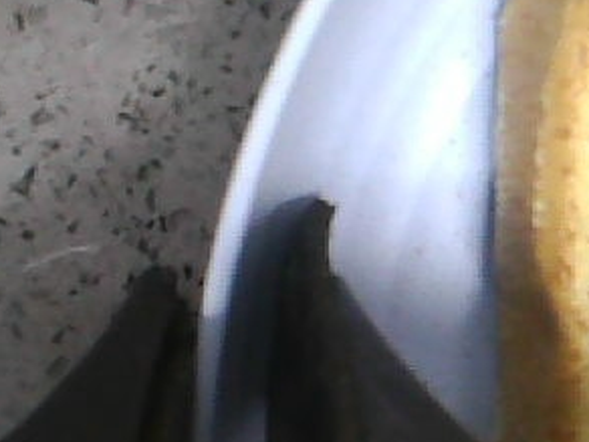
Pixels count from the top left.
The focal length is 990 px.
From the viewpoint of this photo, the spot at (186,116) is five inches away.
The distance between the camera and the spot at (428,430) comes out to three inches.
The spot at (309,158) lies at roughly five inches from the camera.
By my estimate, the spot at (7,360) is five inches from the camera.
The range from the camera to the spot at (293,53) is five inches.
